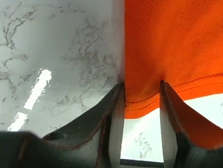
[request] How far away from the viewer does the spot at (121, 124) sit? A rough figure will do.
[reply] It's about 5 in away.
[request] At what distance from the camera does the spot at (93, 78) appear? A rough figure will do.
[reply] Somewhere near 6 in.
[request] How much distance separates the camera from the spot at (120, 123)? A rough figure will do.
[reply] Looks like 5 in.
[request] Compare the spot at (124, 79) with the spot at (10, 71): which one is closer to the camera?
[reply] The nearer one is the spot at (10, 71).
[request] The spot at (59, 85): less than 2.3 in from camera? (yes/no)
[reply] no
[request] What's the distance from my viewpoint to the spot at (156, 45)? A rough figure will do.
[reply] 5 in from the camera.
